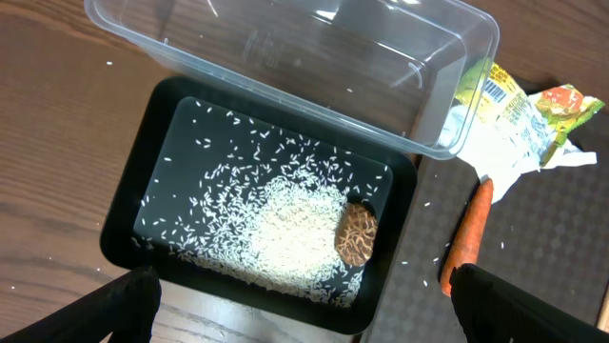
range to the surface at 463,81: 28.3 centimeters
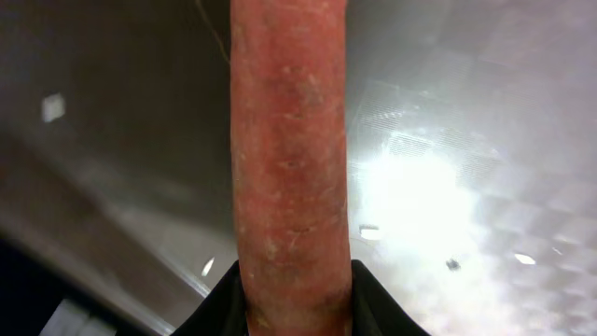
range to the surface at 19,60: 7.4 centimeters
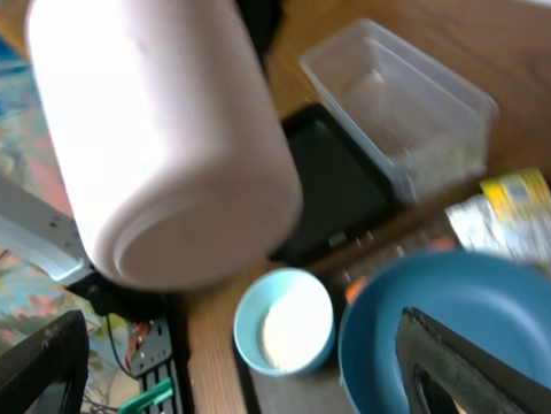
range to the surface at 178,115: 8.5 centimeters
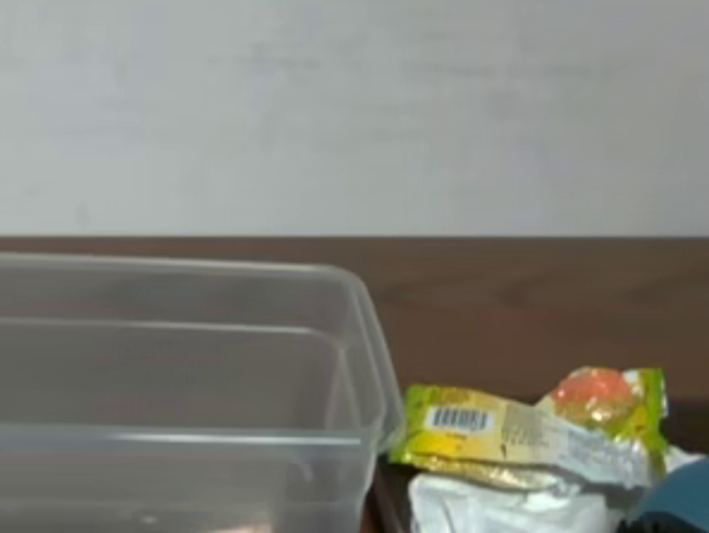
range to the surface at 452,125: 63.0 centimeters
